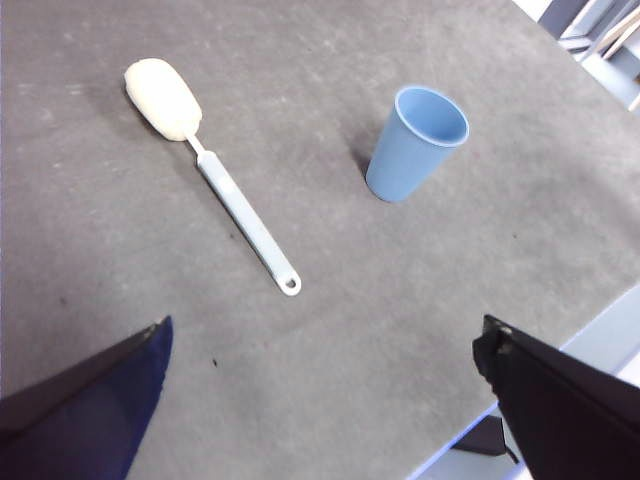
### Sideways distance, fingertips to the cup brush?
0.108 metres left

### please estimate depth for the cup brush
0.439 metres

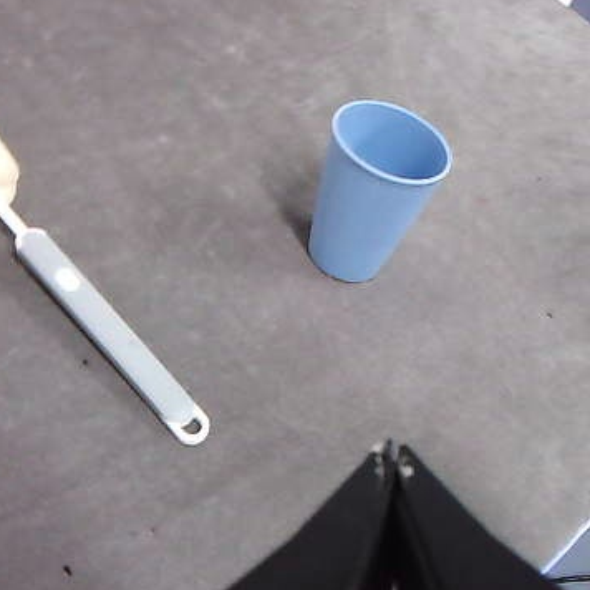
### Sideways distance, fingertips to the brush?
0.200 metres left

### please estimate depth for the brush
0.442 metres

